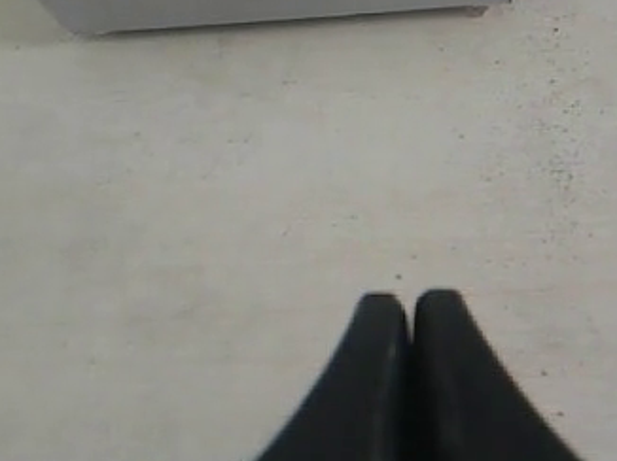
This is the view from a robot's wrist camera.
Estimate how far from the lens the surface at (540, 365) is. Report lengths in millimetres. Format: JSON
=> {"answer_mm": 288}
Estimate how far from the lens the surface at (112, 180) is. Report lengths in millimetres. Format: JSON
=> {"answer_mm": 358}
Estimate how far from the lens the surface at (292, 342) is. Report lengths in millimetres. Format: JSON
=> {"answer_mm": 314}
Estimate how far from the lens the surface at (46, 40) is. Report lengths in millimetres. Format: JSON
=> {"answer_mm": 394}
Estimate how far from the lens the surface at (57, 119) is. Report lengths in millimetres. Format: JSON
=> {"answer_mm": 376}
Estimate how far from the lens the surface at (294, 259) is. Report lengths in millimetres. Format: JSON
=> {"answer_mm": 325}
